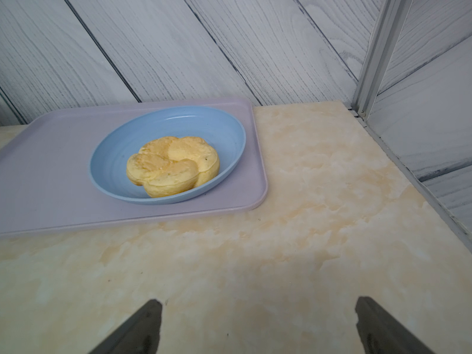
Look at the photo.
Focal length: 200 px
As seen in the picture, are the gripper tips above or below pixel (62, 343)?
above
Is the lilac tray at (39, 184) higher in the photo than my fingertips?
yes
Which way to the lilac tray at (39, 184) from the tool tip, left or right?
left
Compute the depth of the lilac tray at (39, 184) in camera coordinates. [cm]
25.3
